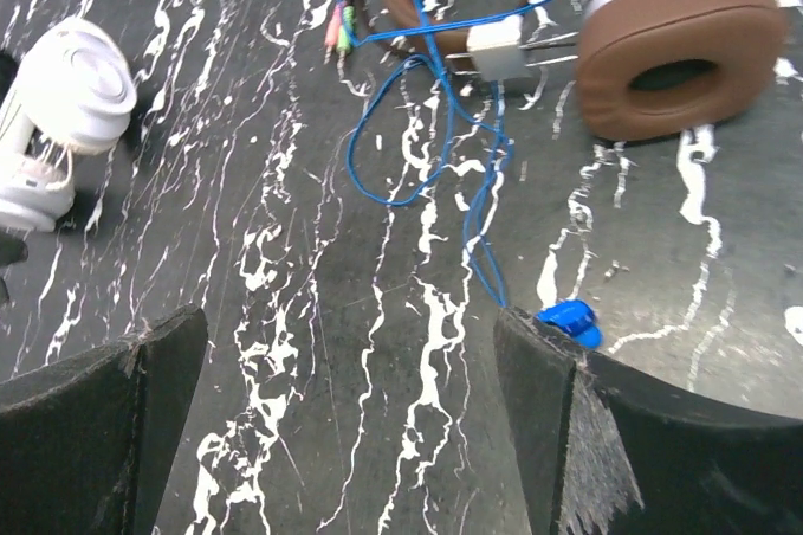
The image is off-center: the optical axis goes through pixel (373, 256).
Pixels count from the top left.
Q: x, y, z in metres of the blue plug relative to the camera (x right, y down, z forward)?
A: (0.087, 0.027, 0.228)
